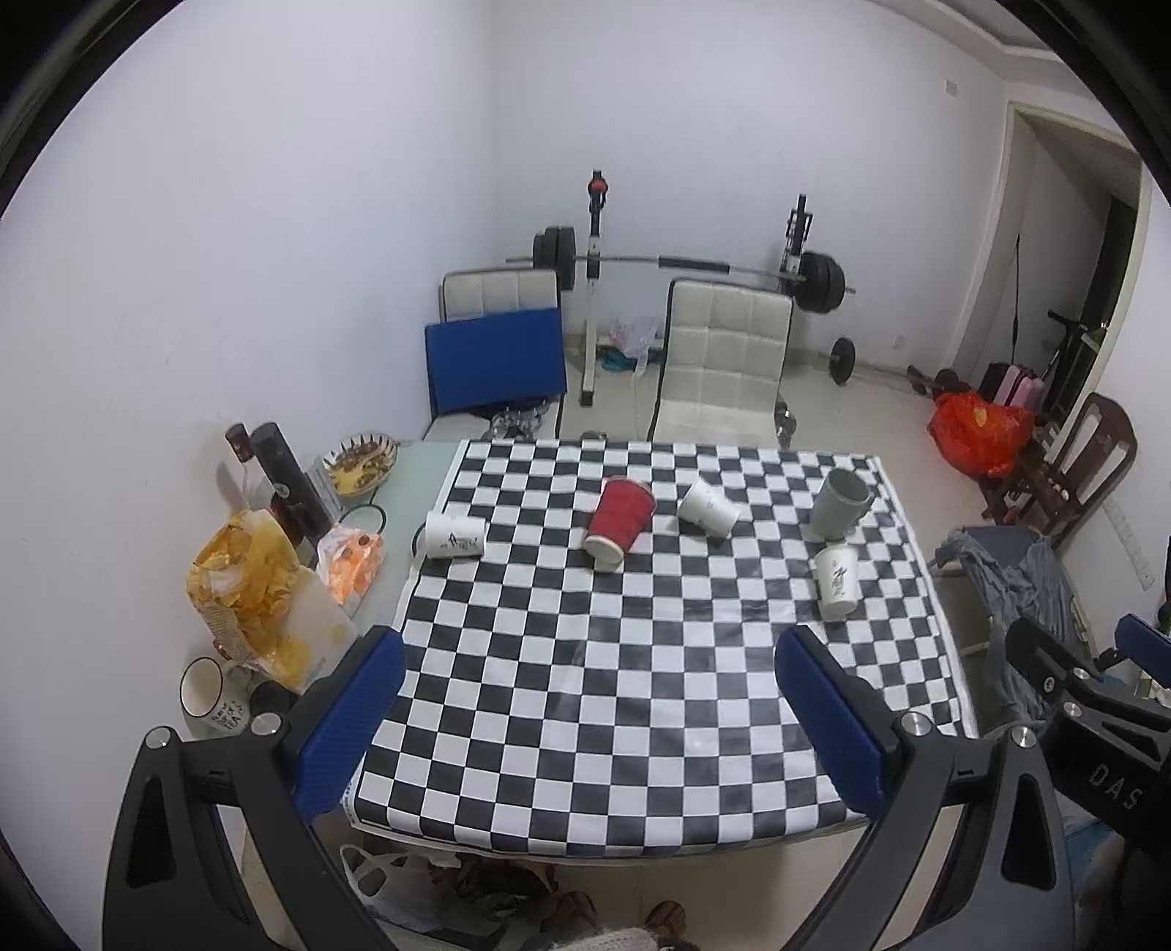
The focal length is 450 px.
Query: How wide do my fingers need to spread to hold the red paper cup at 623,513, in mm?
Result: 72 millimetres.
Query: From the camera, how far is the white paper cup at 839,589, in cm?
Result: 57.7 centimetres.
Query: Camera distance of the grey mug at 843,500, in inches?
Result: 25.3 inches.
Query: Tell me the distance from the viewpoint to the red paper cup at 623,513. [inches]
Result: 25.9 inches.
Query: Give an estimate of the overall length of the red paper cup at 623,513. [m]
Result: 0.145 metres.
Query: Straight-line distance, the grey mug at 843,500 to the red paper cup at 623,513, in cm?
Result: 35.8 centimetres.
